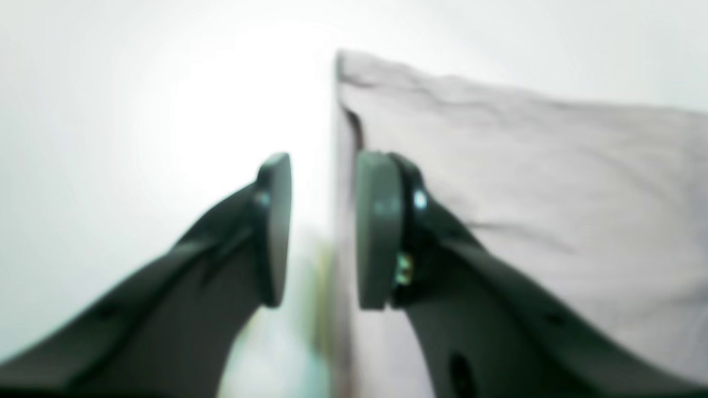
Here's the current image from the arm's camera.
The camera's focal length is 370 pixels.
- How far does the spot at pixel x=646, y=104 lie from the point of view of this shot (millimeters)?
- Depth: 248 mm.
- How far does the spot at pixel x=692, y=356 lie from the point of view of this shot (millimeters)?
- Depth: 231 mm.
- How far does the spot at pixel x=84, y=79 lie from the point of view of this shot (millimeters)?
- Depth: 154 mm.
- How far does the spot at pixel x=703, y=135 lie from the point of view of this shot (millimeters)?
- Depth: 258 mm.
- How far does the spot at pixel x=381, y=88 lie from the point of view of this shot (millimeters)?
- Depth: 196 mm.
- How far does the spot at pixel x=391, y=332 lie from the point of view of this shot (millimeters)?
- Depth: 181 mm.
